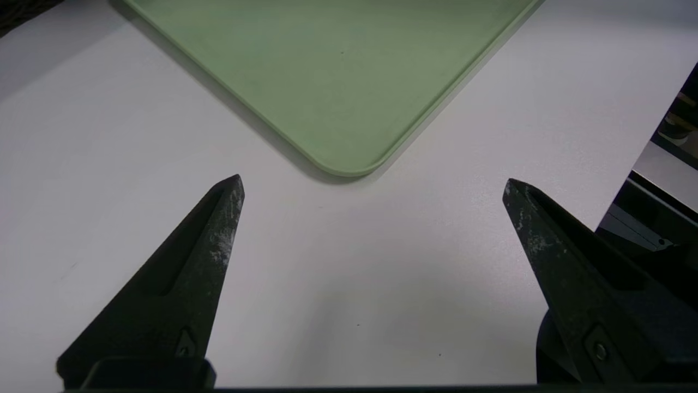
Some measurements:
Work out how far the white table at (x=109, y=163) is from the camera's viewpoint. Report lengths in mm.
It's about 233 millimetres away.
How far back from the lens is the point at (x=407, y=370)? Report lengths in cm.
Estimated at 20.4 centimetres.
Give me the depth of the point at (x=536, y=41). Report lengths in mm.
Around 302 millimetres.
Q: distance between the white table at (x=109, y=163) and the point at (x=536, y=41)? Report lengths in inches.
It comes to 13.7 inches.
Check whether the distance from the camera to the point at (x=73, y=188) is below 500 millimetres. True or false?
true
